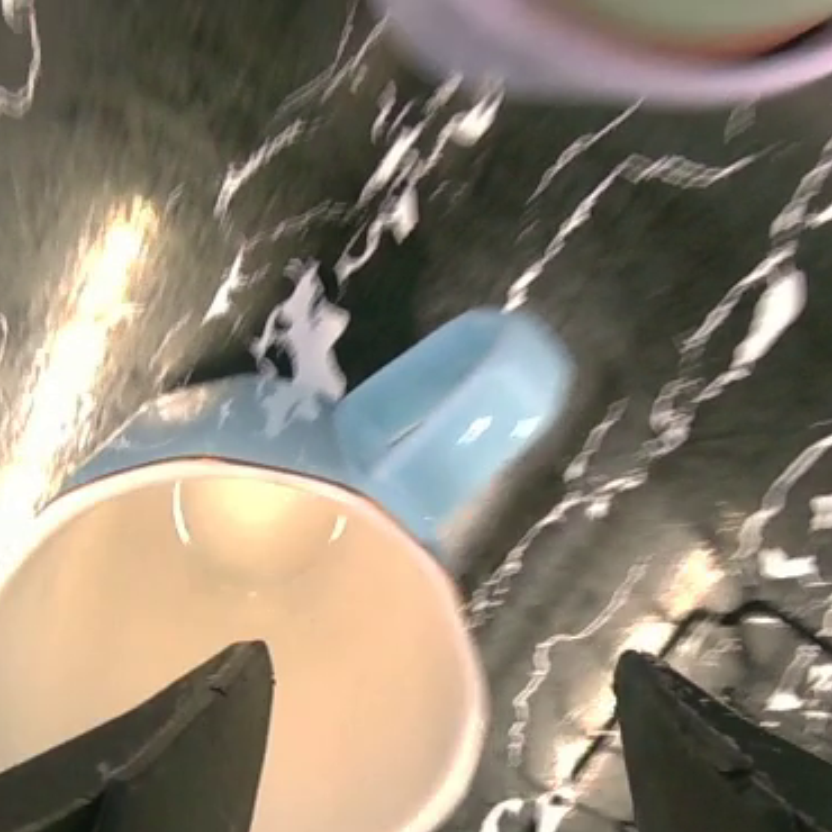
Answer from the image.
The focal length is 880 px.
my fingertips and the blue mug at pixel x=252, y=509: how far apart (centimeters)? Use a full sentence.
The gap from the gripper tips to the blue mug at pixel x=252, y=509 is around 10.1 centimeters.
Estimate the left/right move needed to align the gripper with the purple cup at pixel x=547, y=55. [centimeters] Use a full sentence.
Taken left-right from the claw, the purple cup at pixel x=547, y=55 is located 2.3 centimeters to the right.
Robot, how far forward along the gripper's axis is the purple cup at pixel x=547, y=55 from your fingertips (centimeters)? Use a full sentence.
Depth-wise, along the approach, the purple cup at pixel x=547, y=55 lies in front of the fingers by 14.5 centimeters.
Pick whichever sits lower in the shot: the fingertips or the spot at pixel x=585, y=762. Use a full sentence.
In the shot, the spot at pixel x=585, y=762 appears lower than the fingertips.
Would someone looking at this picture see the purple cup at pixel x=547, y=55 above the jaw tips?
Yes.
